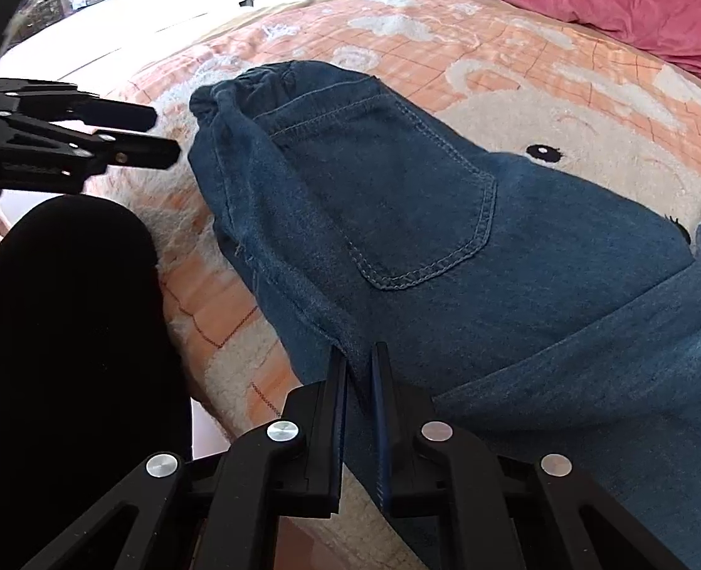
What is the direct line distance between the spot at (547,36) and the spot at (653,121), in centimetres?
26.7 cm

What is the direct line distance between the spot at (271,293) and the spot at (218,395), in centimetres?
7.4 cm

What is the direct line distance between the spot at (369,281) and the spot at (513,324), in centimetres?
6.0 cm

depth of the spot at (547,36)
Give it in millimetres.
453 mm

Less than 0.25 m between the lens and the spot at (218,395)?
Yes

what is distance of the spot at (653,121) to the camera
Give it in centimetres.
29.1 cm

